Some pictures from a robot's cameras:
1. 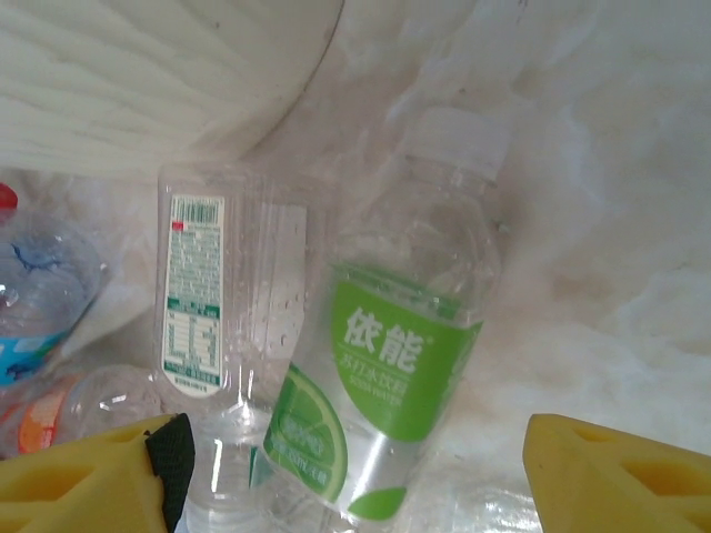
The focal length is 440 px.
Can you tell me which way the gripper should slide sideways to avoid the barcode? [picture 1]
Right
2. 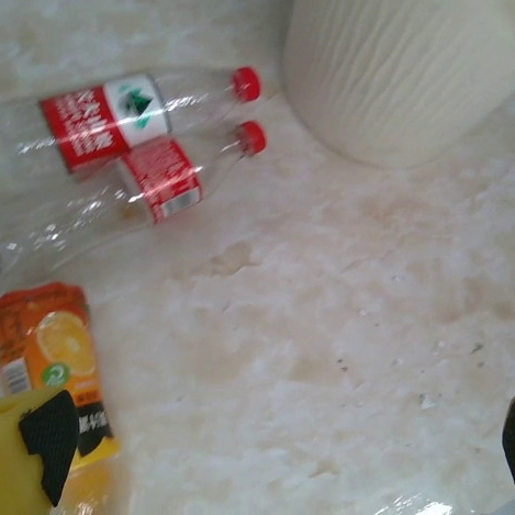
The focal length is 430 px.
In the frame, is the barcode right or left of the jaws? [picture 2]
Left
